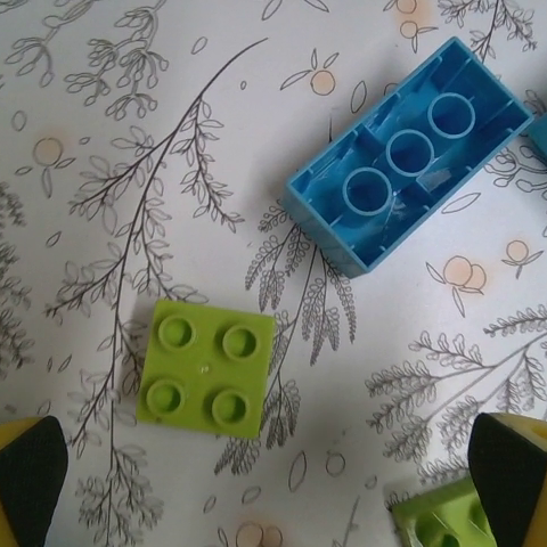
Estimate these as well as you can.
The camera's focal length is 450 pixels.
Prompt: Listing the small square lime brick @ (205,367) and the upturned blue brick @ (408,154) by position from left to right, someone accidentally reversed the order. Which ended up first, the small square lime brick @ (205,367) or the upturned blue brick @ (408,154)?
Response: The upturned blue brick

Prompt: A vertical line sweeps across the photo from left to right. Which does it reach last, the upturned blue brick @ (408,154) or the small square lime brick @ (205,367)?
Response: The upturned blue brick

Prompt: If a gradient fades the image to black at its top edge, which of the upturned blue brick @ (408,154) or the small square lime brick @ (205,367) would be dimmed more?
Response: The upturned blue brick

